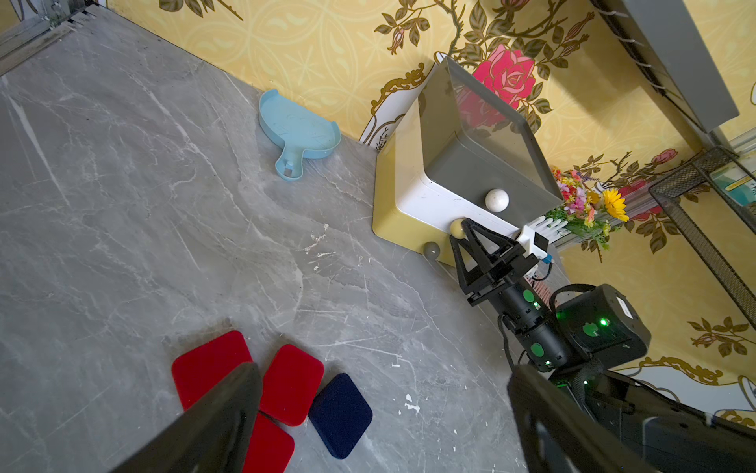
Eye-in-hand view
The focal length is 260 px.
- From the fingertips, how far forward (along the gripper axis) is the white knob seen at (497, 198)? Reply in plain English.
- The remaining forward travel before the fingers are even with the white knob seen at (497, 198) is 26.2cm.
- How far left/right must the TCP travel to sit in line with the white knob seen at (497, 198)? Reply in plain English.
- Lining my fingers up with the white knob seen at (497, 198) takes a sideways move of 15.2cm to the right.
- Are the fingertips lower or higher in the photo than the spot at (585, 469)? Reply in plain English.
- The fingertips are higher in the photo.
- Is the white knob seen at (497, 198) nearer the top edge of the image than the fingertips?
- Yes.
